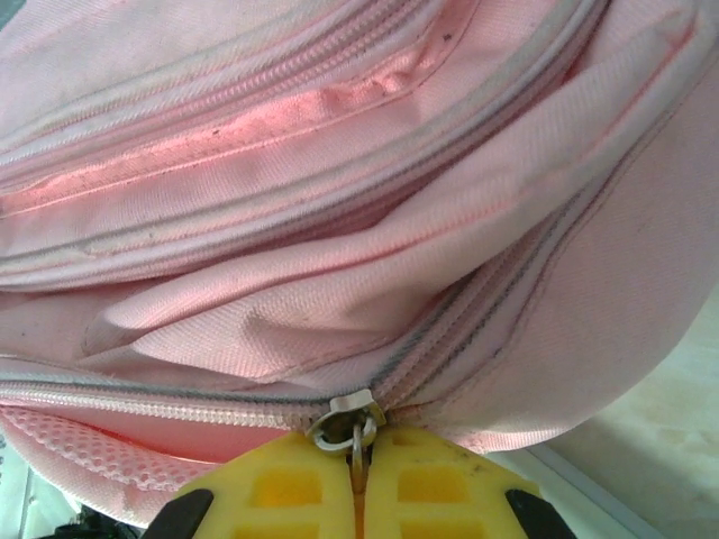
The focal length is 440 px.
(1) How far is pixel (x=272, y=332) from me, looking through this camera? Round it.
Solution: 9 cm
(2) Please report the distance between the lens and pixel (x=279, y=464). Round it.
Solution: 7 cm
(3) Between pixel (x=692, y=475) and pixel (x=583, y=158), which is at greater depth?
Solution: pixel (x=692, y=475)
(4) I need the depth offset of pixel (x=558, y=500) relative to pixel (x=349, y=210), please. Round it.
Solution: 11 cm
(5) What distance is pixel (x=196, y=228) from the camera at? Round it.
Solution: 11 cm
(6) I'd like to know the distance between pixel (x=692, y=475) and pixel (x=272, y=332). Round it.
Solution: 19 cm
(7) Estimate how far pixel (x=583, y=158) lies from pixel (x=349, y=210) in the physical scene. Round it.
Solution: 5 cm
